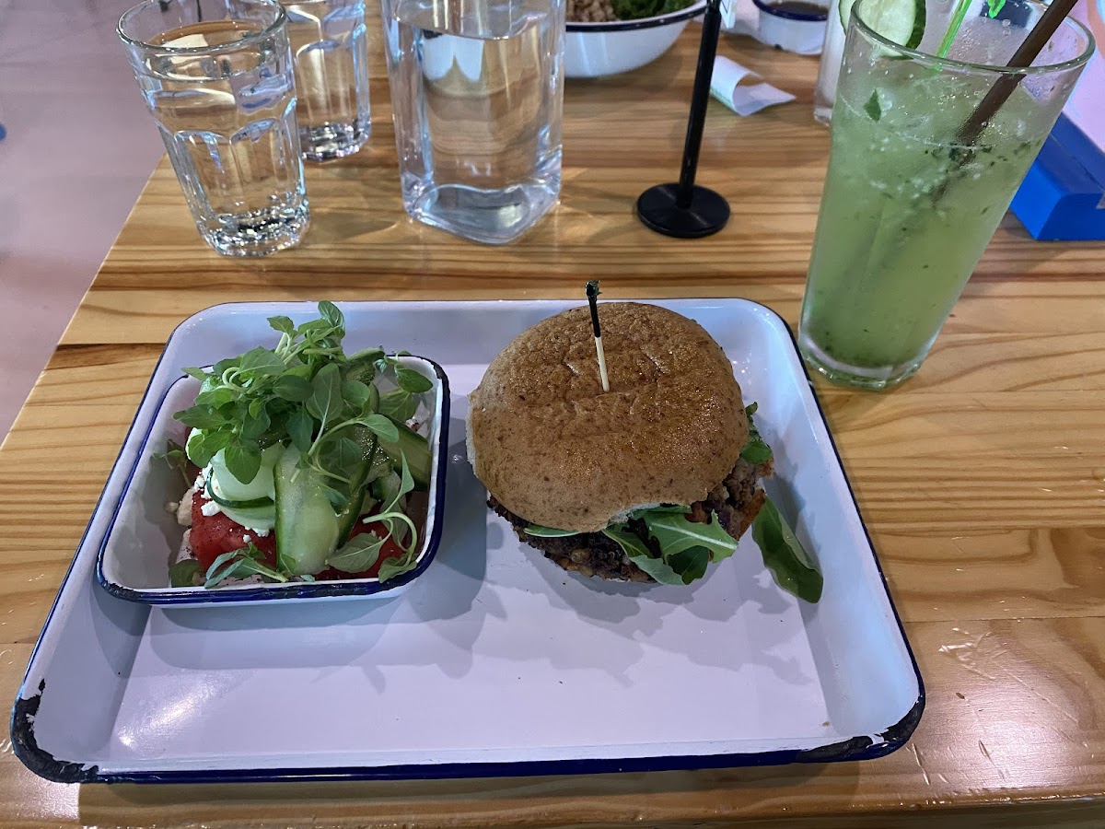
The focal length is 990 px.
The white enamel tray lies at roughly 34.9 cm from the camera.
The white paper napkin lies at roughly 60.8 cm from the camera.
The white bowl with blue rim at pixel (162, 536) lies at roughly 35.6 cm from the camera.
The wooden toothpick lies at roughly 35.8 cm from the camera.
